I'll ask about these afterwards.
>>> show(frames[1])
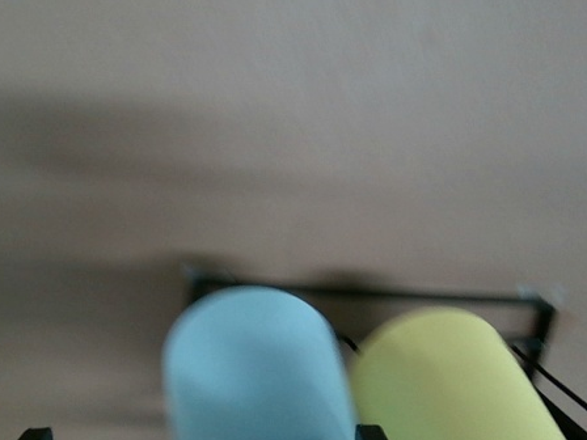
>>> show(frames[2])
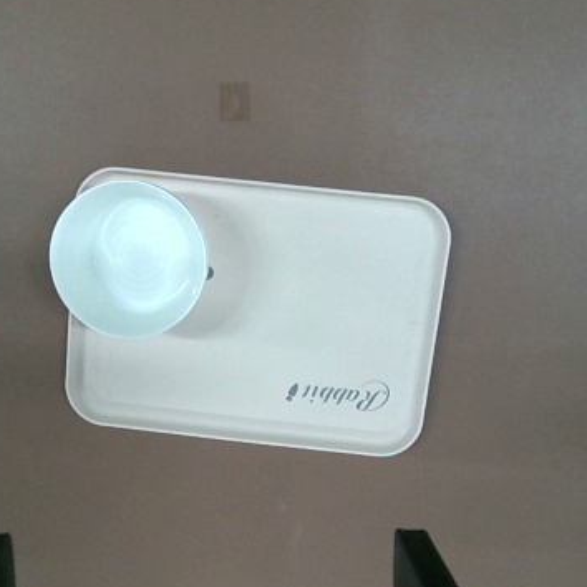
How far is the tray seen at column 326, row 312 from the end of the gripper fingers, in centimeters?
My estimate: 38.5 cm.
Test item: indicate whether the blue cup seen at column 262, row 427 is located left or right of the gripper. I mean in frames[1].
Going by the photo, right.
